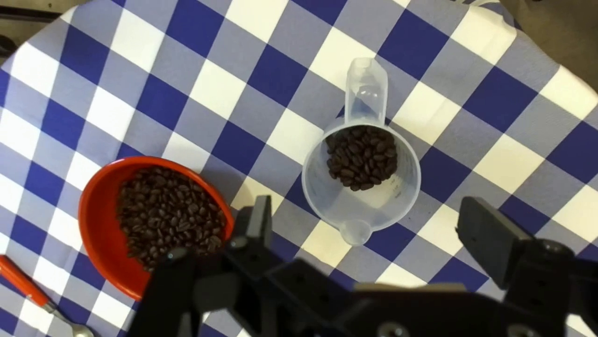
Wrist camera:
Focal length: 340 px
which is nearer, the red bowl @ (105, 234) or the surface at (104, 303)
The red bowl @ (105, 234)
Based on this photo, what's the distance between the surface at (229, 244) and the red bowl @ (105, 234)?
31.3 cm
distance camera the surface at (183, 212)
36.3 cm
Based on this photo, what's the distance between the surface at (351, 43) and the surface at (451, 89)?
9.6 cm
